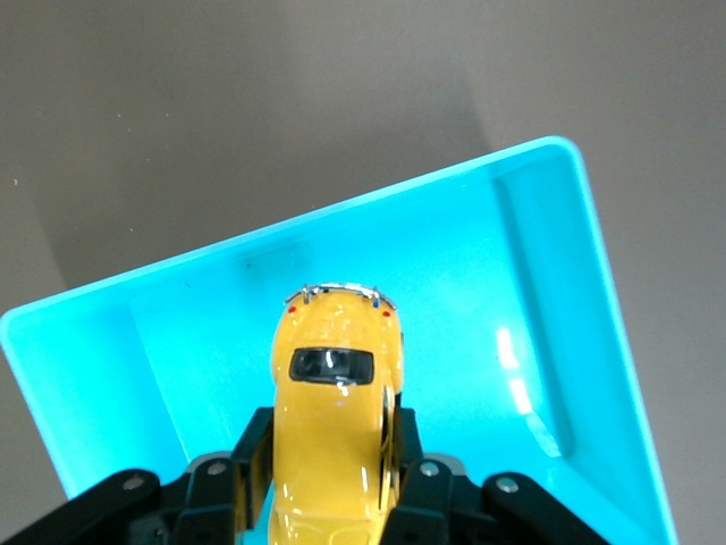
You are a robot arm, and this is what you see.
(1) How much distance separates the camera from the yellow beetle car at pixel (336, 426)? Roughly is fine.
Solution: about 14 centimeters
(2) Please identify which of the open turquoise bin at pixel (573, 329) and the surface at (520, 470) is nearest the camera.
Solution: the open turquoise bin at pixel (573, 329)
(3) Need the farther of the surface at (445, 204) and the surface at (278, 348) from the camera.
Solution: the surface at (445, 204)
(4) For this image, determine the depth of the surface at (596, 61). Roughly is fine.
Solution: about 29 centimeters
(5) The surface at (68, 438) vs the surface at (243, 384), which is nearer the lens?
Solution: the surface at (68, 438)
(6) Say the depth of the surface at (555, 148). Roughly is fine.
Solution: about 22 centimeters
